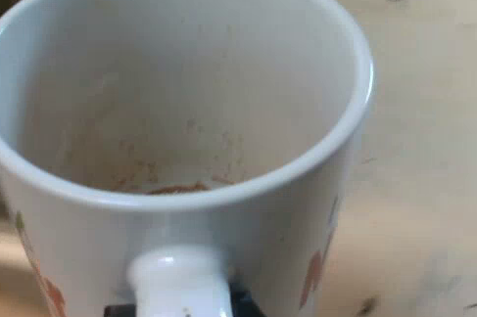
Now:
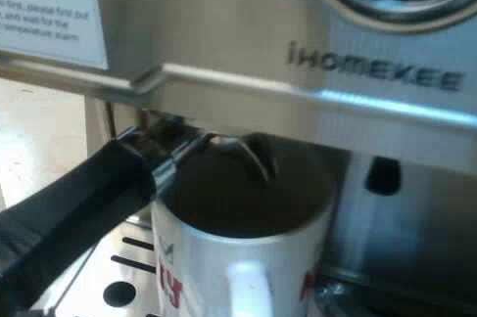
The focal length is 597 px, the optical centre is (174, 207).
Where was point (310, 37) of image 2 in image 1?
out of view
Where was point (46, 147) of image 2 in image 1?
out of view
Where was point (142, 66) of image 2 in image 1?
out of view
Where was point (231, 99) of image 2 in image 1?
out of view
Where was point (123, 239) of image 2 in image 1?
out of view
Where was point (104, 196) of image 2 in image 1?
out of view
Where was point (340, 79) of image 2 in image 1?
out of view
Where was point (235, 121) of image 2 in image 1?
out of view
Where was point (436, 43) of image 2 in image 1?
out of view
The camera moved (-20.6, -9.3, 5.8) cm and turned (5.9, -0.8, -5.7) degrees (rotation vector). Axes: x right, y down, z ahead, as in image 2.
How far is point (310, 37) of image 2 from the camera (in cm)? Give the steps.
Match in image 1: out of view, so can't triangulate
Depth by eye: about 13.8 cm
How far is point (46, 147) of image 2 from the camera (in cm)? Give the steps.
Match in image 1: out of view, so can't triangulate
Depth by eye: about 52.6 cm
